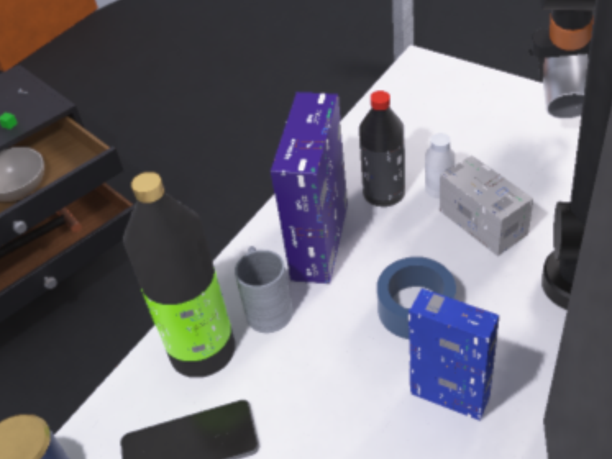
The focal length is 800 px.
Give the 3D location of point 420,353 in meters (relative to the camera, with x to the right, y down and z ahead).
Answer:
(0.136, 0.146, 0.934)

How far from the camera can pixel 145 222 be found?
2.903ft

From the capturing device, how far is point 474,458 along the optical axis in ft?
3.095

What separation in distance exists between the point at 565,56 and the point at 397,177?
33.6 centimetres

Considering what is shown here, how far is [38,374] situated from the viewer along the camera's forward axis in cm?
216.4

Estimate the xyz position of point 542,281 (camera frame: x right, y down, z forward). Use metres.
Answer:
(0.333, 0.073, 1.095)

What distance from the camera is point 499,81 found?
56.53 inches

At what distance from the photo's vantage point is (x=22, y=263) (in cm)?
215.2

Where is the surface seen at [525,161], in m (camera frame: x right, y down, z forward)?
(0.364, -0.113, 1.283)

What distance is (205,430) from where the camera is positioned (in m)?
1.004

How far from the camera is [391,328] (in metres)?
1.073

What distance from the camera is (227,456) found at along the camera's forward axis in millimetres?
977

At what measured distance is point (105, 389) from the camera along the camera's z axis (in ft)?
3.516
